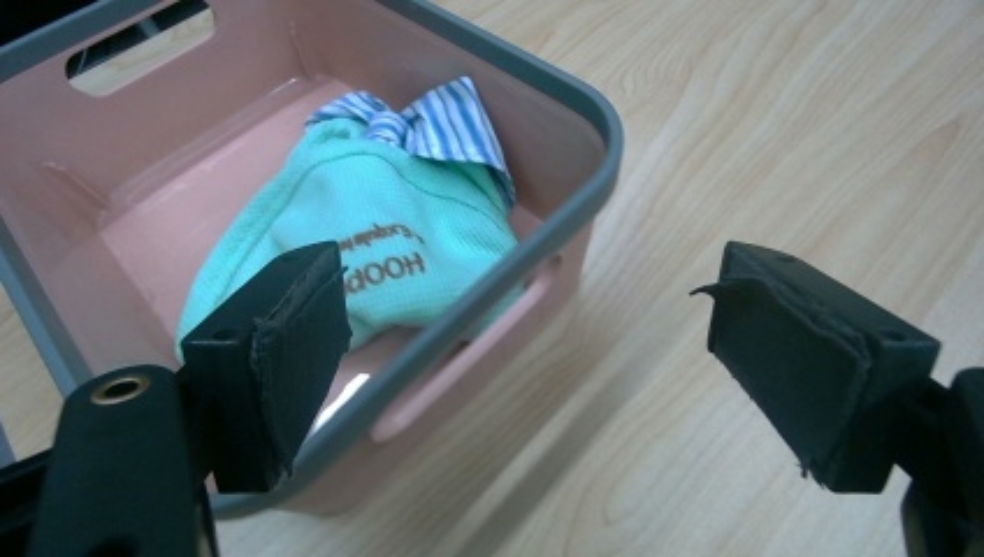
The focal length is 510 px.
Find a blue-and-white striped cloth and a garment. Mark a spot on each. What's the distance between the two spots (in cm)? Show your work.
Blue-and-white striped cloth: pixel (442, 131), depth: about 23.7 cm
Garment: pixel (391, 184), depth: about 22.8 cm
Difference in the image plane: about 3.5 cm
Depth difference = 23.7 - 22.8 = 0.9 cm
Straight-line distance = sqrt(difference in the image plane^2 + depth difference^2) = sqrt(3.5^2 + 0.9^2) = 3.6 cm
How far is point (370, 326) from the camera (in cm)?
19.9
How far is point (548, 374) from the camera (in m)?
0.225
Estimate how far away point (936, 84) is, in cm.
29.8
